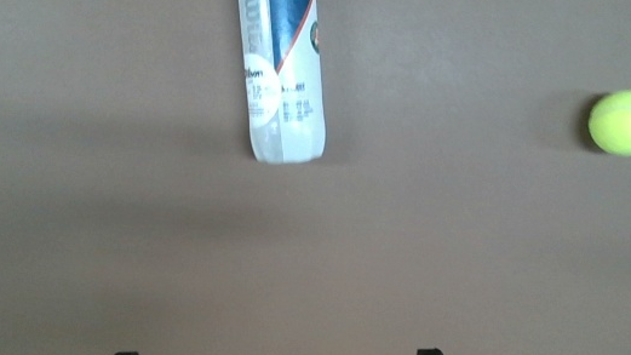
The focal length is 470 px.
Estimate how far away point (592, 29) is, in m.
0.494
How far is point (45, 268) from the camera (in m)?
0.538
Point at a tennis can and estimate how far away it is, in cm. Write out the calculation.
Position in the image: (281, 43)
Opposite edges: (242, 47), (314, 41)
Span in the image = √((314 - 242)² + (47 - 41)²) = 72 px
True span ≈ 6.9 cm
Distance from the camera = focal length × true span / span in the image = 470 × 6.9 / 72 = 45.0 cm
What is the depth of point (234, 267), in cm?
54.3
